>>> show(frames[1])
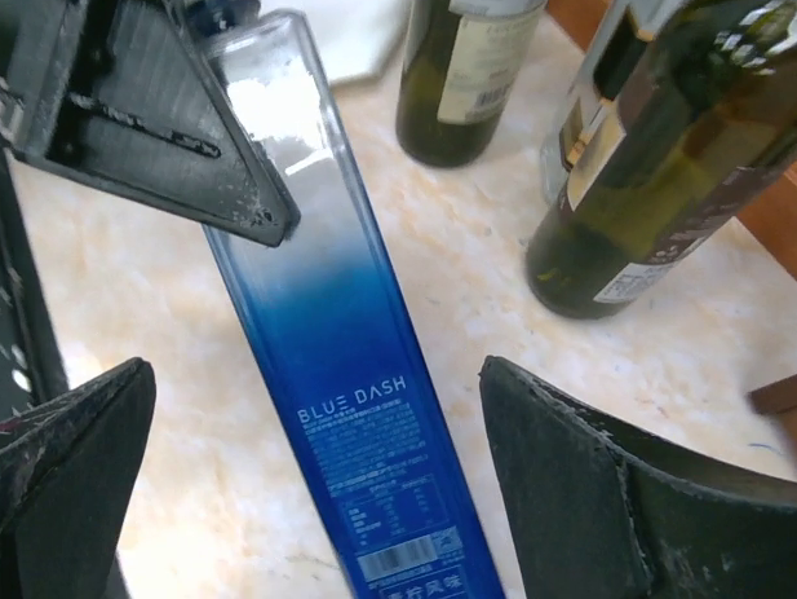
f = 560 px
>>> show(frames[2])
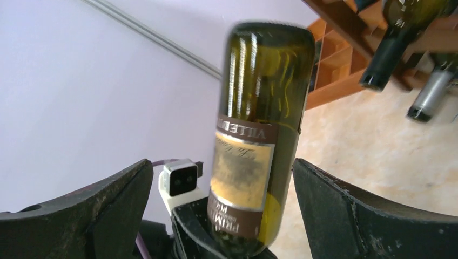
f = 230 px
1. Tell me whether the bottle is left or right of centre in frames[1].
right
